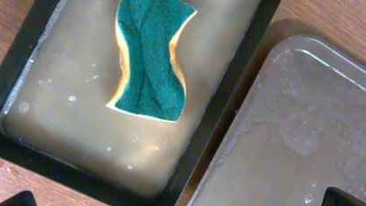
- Which is at a greater distance from the camera, the brown tray at (340,147) or the spot at (66,12)?
- The brown tray at (340,147).
- Tell me: the spot at (58,113) or the spot at (356,3), which is nearer the camera?
- The spot at (58,113).
- How far is the black tray at (11,83) from where the picture was taken (meters)?
- 0.255 m.
- How far is the spot at (133,161) from me, looking through this camera (meters)?
- 0.292 m.
